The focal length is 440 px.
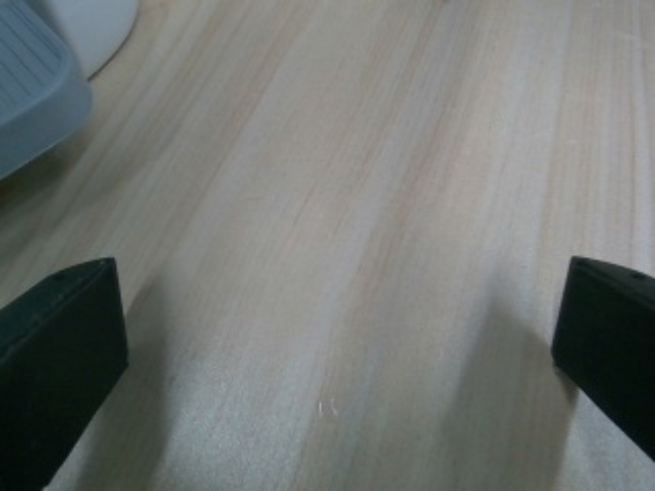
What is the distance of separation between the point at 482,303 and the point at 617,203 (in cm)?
4.9

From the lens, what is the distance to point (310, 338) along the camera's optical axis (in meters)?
0.097

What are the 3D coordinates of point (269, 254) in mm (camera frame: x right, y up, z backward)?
(-14, -2, -105)

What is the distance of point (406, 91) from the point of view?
13.4cm

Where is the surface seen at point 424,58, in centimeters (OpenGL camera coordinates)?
(3.0, 5.9, -14.1)

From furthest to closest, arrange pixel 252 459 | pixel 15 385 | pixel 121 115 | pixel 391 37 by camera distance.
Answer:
pixel 391 37 → pixel 121 115 → pixel 252 459 → pixel 15 385

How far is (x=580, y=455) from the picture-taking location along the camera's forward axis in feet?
0.297

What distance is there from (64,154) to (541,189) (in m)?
0.128

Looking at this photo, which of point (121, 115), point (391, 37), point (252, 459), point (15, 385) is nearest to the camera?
point (15, 385)

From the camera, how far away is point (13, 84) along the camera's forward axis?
0.274ft

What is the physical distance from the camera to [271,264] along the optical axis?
10.4 centimetres

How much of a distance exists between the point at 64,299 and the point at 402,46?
124 millimetres

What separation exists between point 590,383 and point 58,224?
11.8 cm

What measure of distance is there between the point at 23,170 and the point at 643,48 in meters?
0.190

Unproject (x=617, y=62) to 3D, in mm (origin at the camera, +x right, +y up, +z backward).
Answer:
(90, 57, -145)

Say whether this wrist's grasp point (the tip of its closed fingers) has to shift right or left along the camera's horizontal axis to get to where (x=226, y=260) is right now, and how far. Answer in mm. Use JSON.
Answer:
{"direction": "left", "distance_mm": 26}

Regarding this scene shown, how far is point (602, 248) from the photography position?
113 millimetres

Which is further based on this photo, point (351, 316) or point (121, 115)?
point (121, 115)

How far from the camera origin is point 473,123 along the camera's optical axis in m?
0.129

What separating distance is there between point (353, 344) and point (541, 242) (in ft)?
0.178

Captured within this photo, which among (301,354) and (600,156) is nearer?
(301,354)

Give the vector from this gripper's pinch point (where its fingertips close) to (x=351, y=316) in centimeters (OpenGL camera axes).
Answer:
(0.3, -0.9, 1.3)

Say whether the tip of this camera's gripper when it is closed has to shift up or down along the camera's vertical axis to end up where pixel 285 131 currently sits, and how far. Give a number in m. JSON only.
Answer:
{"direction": "up", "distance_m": 0.038}

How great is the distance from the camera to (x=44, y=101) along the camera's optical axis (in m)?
0.083

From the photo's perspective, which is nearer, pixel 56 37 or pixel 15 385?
pixel 15 385

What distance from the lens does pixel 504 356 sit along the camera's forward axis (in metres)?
0.099

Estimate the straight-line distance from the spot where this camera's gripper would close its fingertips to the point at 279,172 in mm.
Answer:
30
